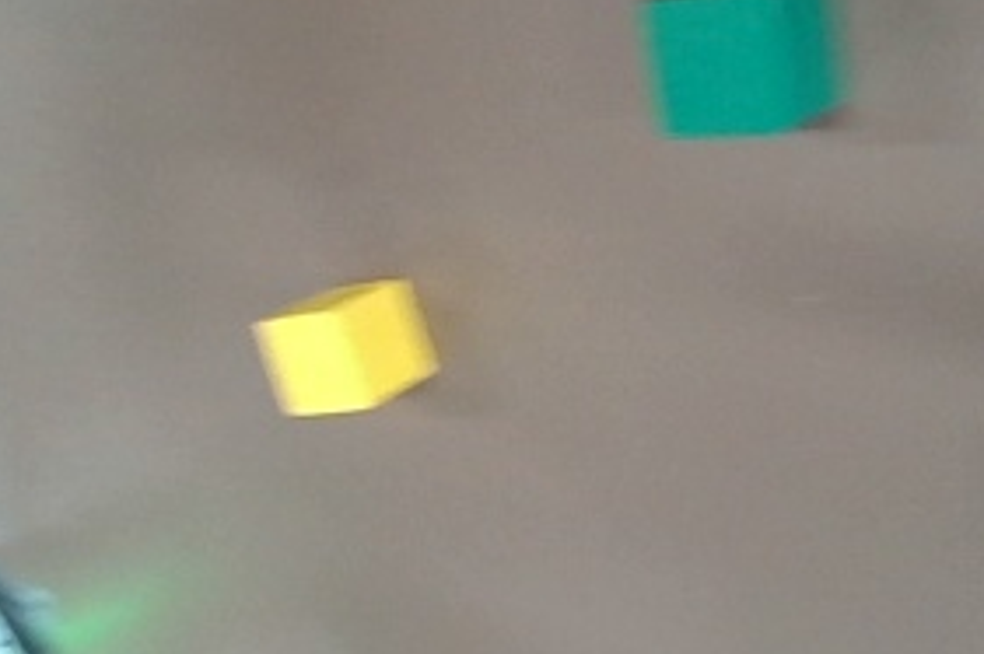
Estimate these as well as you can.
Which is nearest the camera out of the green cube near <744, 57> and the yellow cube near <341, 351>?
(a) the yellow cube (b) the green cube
(b) the green cube
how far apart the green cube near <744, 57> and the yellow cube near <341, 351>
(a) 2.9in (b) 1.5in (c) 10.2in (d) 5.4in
(c) 10.2in
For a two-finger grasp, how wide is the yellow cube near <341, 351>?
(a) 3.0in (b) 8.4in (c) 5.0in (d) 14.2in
(a) 3.0in
